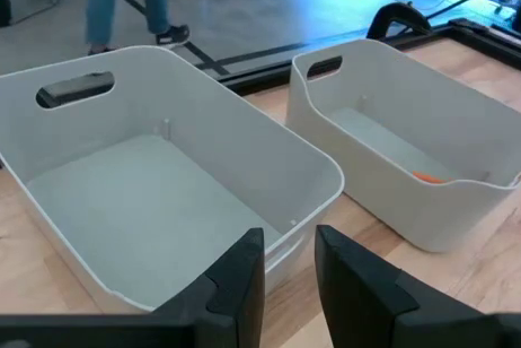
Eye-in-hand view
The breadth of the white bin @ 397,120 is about 17.7 cm.
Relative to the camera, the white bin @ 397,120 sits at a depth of 38.2 cm.
